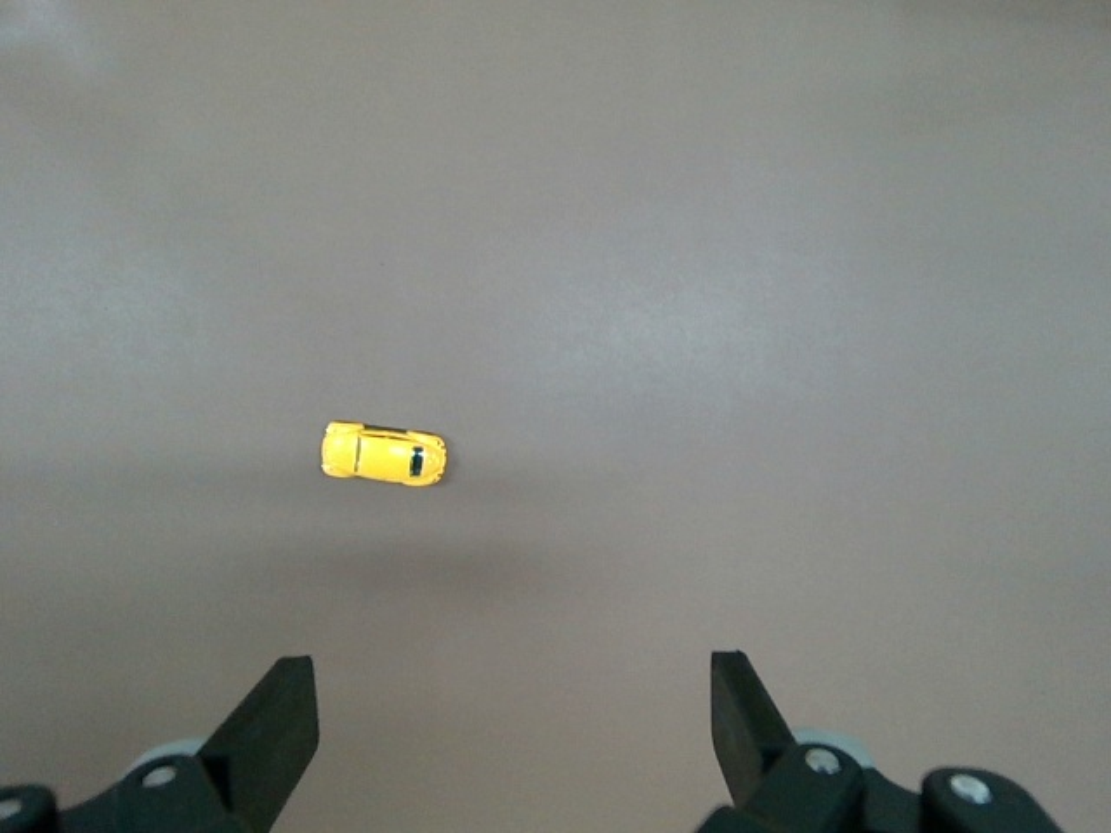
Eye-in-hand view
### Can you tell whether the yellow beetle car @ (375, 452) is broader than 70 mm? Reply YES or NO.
NO

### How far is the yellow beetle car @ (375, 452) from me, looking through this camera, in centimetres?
55.4 cm, roughly.

